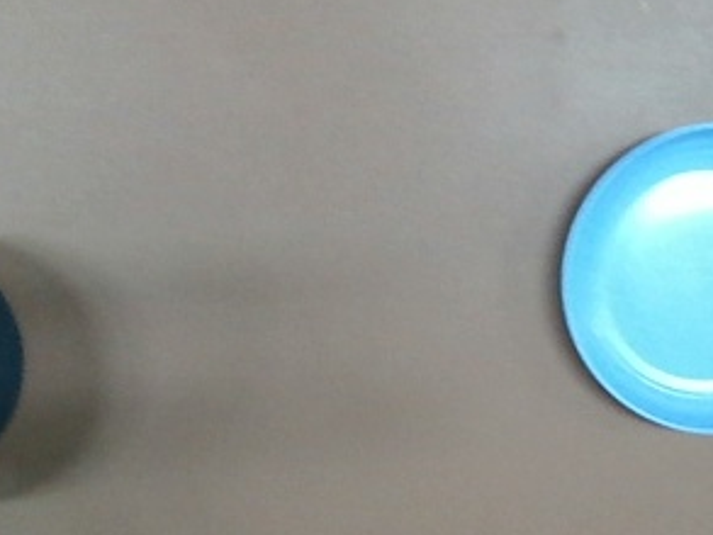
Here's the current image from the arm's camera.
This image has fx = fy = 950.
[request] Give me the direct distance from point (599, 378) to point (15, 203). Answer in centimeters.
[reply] 39 centimeters
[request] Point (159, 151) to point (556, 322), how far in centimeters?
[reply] 28 centimeters
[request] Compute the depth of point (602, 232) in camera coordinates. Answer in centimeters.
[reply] 58 centimeters
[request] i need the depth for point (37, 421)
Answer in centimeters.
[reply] 64 centimeters
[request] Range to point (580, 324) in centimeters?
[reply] 58 centimeters
